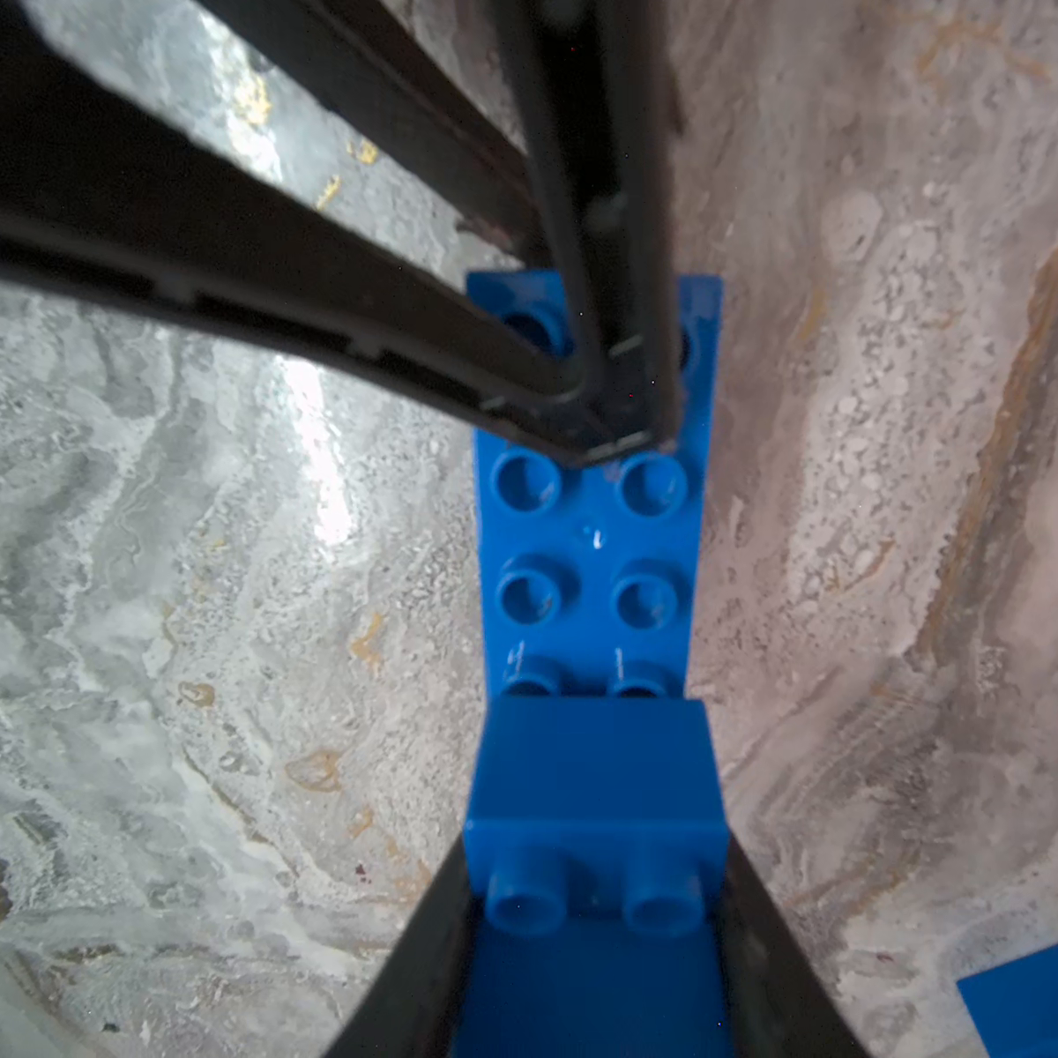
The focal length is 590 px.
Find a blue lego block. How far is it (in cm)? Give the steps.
Location: (588, 538)
Edges: (476, 475), (701, 495)
Span in pixels = sqrt((701 - 476)^2 + (495 - 475)^2) = 226 px
Actual span ≈ 3.0 cm
Depth = focal length * actual span / span in pixels = 590 * 3.0 / 226 = 7.8 cm
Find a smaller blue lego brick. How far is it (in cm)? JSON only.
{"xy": [1035, 1008], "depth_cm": 16.1}
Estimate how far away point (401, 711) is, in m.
0.146
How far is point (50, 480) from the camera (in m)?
0.127
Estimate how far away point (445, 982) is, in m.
0.068
